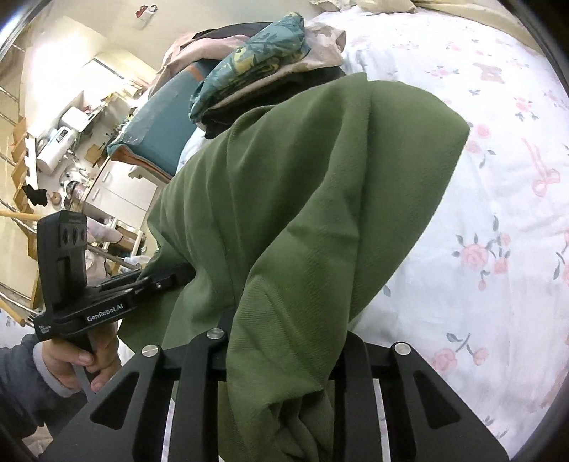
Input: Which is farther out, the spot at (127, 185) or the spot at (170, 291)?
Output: the spot at (127, 185)
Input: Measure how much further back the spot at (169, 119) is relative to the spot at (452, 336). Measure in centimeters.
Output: about 40.2 cm
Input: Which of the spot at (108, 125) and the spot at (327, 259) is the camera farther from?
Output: the spot at (108, 125)
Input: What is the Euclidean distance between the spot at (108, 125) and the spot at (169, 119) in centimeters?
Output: about 301.1 cm
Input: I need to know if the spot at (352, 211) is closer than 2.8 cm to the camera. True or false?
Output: false
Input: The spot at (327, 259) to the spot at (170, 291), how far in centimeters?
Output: about 17.6 cm
